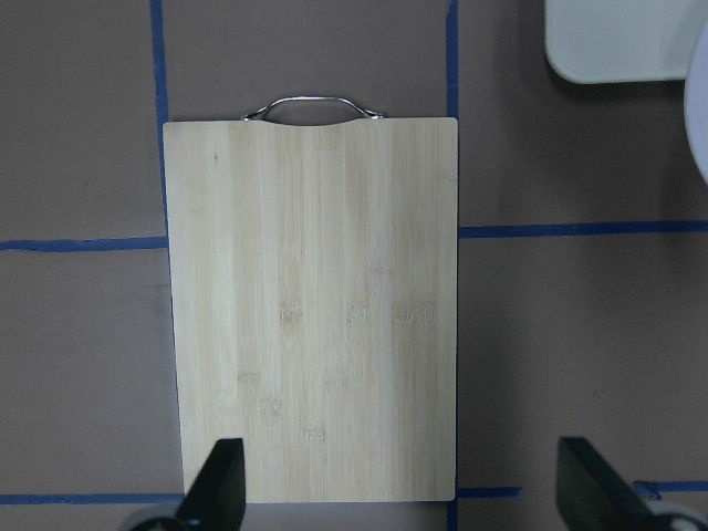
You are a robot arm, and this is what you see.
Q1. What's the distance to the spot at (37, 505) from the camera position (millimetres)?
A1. 475 mm

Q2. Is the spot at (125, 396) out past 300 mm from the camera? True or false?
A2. true

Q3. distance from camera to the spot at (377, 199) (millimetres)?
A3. 423 mm

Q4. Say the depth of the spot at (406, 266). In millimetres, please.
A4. 429 mm

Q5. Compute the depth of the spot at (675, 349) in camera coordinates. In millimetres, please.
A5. 444 mm

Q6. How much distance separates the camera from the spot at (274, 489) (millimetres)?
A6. 454 mm

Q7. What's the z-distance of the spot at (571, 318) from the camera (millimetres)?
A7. 443 mm

